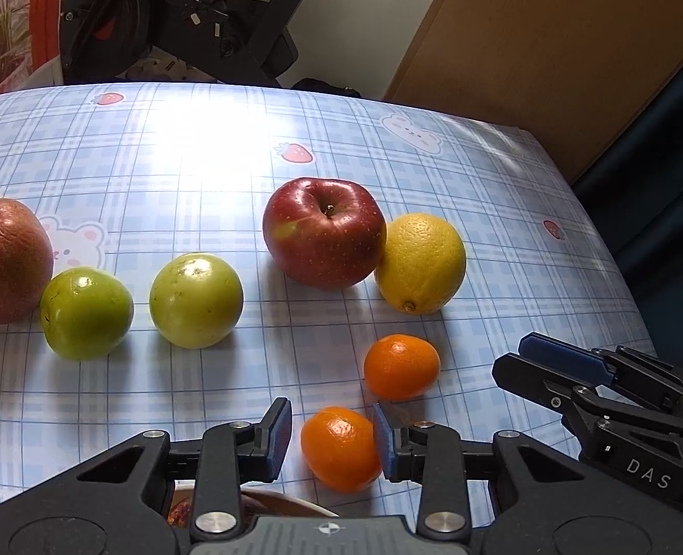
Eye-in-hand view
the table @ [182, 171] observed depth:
0.261 metres
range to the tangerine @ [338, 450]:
0.153 metres
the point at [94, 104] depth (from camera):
0.280 metres
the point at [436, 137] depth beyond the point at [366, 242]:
0.192 metres
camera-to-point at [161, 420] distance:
0.169 metres
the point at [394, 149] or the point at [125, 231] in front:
the point at [125, 231]
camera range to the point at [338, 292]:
0.242 metres
